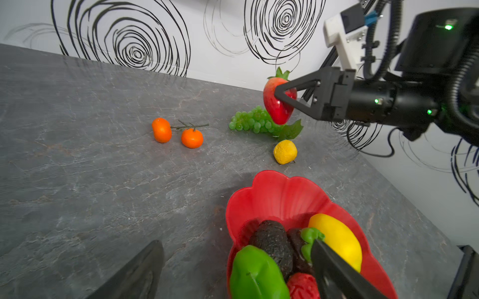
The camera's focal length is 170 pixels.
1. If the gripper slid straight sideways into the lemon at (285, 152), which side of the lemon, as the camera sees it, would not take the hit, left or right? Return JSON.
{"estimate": "right"}
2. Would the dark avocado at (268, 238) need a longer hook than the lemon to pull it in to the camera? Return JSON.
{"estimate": "no"}
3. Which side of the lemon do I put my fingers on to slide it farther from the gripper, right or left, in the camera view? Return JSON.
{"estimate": "left"}
